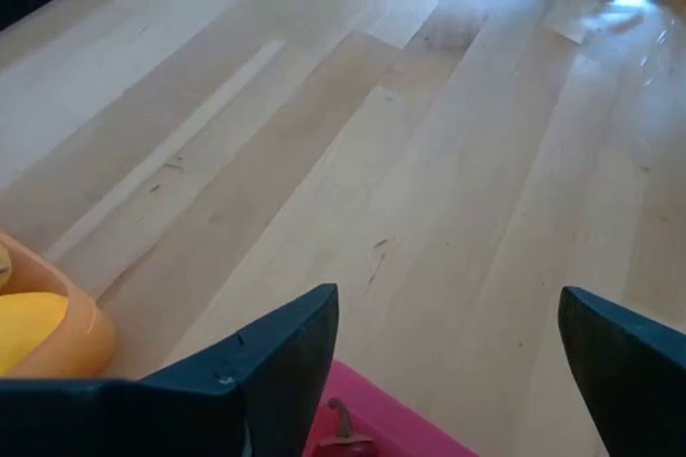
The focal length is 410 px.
How big a vertical shift, in the gripper's own frame, aims the gripper at the yellow lemon at (26, 312)? Round it. Reply in plain English.
Measured in the wrist cam image, the yellow lemon at (26, 312)'s vertical distance from the end effector's aim line is 3 centimeters down.

If I'm looking through this camera, how far away is the yellow lemon at (26, 312)? Round it. Reply in plain English.
From the lens, the yellow lemon at (26, 312) is about 17 centimeters away.

Say whether the yellow lemon at (26, 312) is left of the gripper. Yes or no?
Yes.

